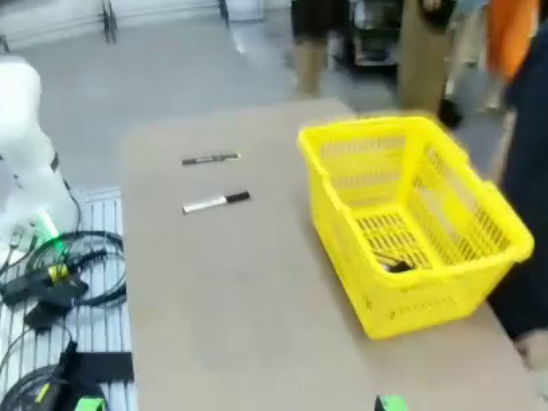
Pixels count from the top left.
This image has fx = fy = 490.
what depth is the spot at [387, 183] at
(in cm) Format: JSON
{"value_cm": 91.6}
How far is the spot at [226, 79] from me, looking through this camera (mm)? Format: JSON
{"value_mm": 3291}
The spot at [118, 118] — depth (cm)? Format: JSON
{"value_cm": 289.9}
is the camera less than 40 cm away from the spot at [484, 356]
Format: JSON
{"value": false}
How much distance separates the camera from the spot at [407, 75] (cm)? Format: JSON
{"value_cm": 225.2}
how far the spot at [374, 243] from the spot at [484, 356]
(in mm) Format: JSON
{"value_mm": 285}
